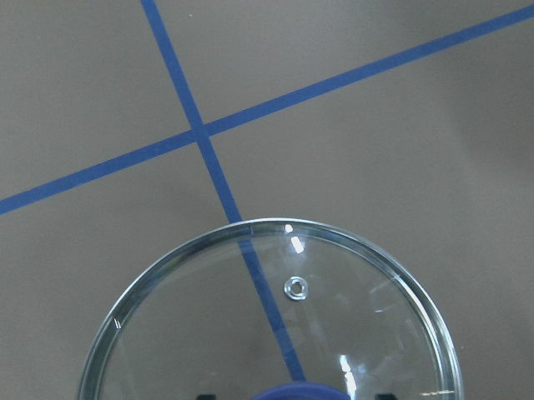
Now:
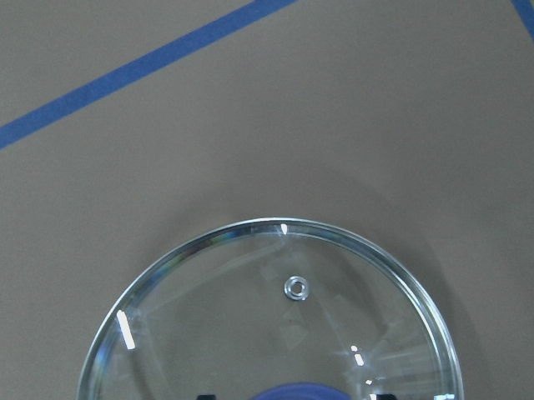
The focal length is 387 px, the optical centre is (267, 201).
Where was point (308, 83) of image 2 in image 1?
[62, 254]
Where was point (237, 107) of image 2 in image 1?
[6, 267]
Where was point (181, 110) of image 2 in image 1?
out of view
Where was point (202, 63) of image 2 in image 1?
out of view
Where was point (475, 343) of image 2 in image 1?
out of view
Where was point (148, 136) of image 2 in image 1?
out of view
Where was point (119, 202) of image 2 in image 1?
out of view
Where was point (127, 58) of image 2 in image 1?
out of view
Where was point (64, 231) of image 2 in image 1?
out of view
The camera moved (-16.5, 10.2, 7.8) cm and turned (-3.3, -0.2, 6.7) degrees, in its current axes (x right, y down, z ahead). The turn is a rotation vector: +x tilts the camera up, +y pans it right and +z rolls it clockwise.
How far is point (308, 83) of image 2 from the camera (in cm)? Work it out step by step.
Same point in image 1: (62, 254)
Lens distortion: small
Corrected for the turn = (62, 254) rotated by (3.3, 0.2, -6.7) degrees = (72, 255)
Parallax in x = 72 − 308 = -236 px
Pixels from centre = 72 − 267 = -195 px
Depth = (focal length × move right − pixels from centre × move ahead) / parallax = (387 × (-16.5) − (-195) × 7.8) / (-236) = (-6385.5 − (-1521)) / (-236) = -4864.5 / (-236) = 20.6 cm
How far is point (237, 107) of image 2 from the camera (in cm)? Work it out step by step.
Same point in image 1: (6, 267)
Lens distortion: small
Corrected for the turn = (6, 267) rotated by (3.3, 0.2, -6.7) degrees = (19, 274)
Parallax in x = 19 − 237 = -218 px
Pixels from centre = 19 − 267 = -248 px
Depth = (focal length × move right − pixels from centre × move ahead) / parallax = (387 × (-16.5) − (-248) × 7.8) / (-218) = (-6385.5 − (-1934.4)) / (-218) = -4451.1 / (-218) = 20.4 cm
